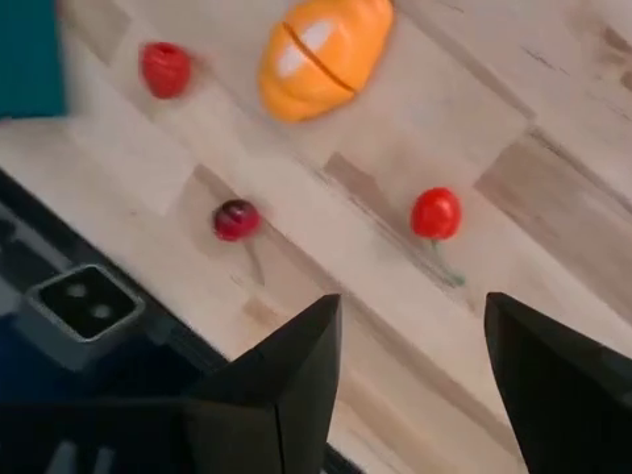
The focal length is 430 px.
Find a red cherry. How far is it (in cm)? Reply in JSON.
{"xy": [166, 61], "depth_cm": 20.5}
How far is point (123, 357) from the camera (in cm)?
25.3
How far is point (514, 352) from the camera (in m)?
0.087
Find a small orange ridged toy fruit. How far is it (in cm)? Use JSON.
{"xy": [331, 34], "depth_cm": 17.2}
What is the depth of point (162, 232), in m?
0.252
